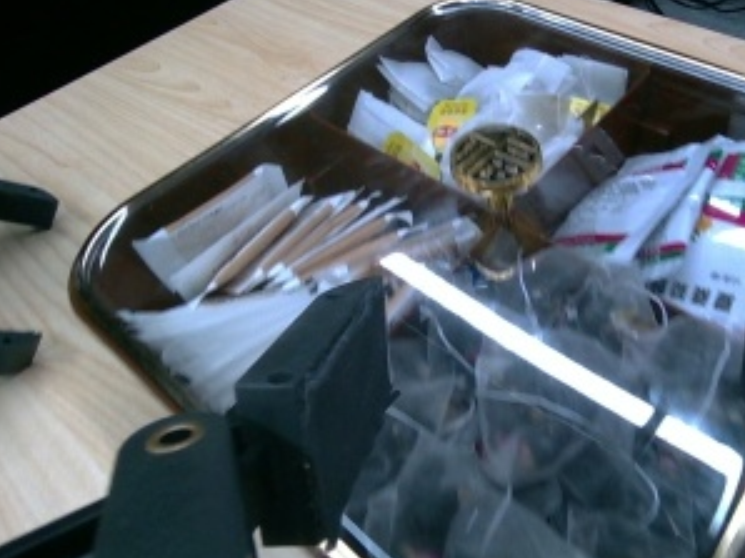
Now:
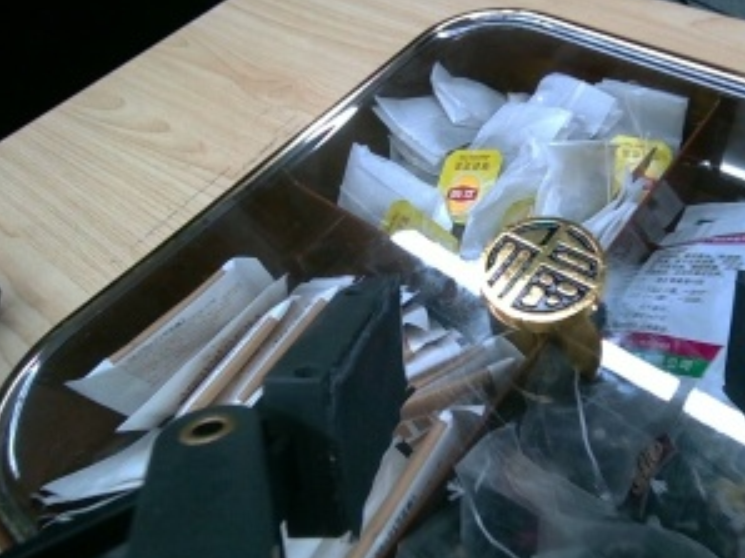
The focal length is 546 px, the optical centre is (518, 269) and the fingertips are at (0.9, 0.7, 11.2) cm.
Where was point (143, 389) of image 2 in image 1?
[180, 264]
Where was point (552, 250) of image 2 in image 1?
[504, 145]
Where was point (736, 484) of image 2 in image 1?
[625, 309]
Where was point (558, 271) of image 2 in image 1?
[506, 158]
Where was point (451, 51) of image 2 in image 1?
[442, 27]
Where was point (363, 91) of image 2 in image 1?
[370, 51]
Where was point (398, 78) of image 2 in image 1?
[399, 45]
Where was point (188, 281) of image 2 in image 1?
[229, 177]
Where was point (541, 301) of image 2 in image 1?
[492, 174]
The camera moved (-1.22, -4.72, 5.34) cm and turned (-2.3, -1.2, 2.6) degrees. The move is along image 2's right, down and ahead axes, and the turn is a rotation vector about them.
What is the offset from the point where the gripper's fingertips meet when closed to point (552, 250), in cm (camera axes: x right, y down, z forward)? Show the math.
Match in image 1: (504, 145)
Lens distortion: small
With the camera's turn undone = (504, 145) rotated by (2.3, 1.2, -2.6) degrees = (509, 122)
Disparity in y = 122 - 250 = -128 px
Pixels from centre = 122 - 269 = -147 px
Depth = (focal length * move down - pixels from centre * move ahead) / disparity = (546 * (-4.72) - (-147) * 5.34) / (-128) = (-2577.12 - (-784.98)) / (-128) = -1792.14 / (-128) = 14.0 cm
Right of the camera = (x - centre x) * depth / focal length = (552 - 518) * 14.0 / 546 = 0.9 cm
Down from the camera = (y - centre y) * depth / focal length = (250 - 269) * 14.0 / 546 = -0.5 cm
From the fingertips = (right, down, depth) - fingertips = (0.9, -0.5, 14.0) - (0.9, 0.7, 11.2) = (0.0, -1.2, 2.8) cm
Would closing now pinch that exact spot? no
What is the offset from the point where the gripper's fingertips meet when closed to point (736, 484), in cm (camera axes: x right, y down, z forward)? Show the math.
Match in image 1: (625, 309)
Lens distortion: small
With the camera's turn undone = (625, 309) rotated by (2.3, 1.2, -2.6) degrees = (638, 282)
Disparity in y = 282 - 484 = -202 px
Pixels from centre = 282 - 269 = 13 px
Depth = (focal length * move down - pixels from centre * move ahead) / disparity = (546 * (-4.72) - 13 * 5.34) / (-202) = (-2577.12 - 69.42) / (-202) = -2646.54 / (-202) = 13.1 cm
Right of the camera = (x - centre x) * depth / focal length = (736 - 518) * 13.1 / 546 = 5.2 cm
Down from the camera = (y - centre y) * depth / focal length = (484 - 269) * 13.1 / 546 = 5.2 cm
From the fingertips = (right, down, depth) - fingertips = (5.2, 5.2, 13.1) - (0.9, 0.7, 11.2) = (4.3, 4.5, 1.9) cm
Would closing now pinch that exact spot? no
